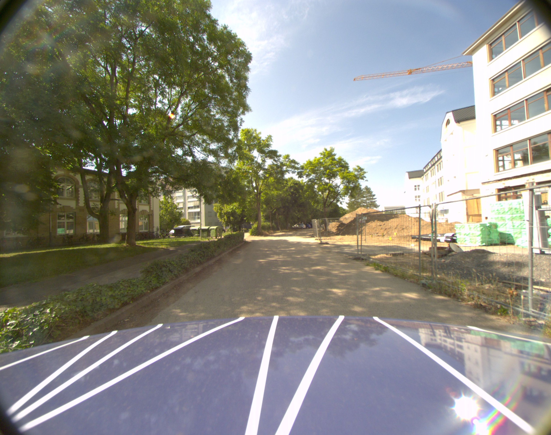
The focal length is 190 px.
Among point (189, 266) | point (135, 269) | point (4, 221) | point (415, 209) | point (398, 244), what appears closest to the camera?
point (189, 266)

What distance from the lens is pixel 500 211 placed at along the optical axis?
1189 cm

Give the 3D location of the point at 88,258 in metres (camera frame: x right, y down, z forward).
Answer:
(-9.17, 1.90, 9.41)

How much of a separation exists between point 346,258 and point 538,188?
2200cm

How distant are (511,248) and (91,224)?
34.6 metres

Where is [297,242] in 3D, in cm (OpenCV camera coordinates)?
(185, 204, 1731)

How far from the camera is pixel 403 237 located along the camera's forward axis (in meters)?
16.7

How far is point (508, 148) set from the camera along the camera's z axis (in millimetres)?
19930

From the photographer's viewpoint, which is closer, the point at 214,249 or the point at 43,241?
the point at 214,249

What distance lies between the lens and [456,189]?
32.9 metres

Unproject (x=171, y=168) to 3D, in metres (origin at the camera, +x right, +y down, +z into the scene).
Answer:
(-3.51, -1.70, 6.44)

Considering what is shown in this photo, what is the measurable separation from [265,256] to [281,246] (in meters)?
4.65

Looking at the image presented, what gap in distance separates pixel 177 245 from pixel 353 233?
18.1 m

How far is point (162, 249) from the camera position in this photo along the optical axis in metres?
12.3

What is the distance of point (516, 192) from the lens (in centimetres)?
2167

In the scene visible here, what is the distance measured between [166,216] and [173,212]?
6.32 feet

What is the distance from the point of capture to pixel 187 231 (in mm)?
24192

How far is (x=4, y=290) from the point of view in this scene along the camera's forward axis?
5.04m

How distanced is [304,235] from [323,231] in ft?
9.14

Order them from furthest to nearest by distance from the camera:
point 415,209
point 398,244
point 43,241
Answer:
point 415,209 → point 43,241 → point 398,244

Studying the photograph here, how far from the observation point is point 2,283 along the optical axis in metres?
5.51

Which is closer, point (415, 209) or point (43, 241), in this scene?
point (43, 241)
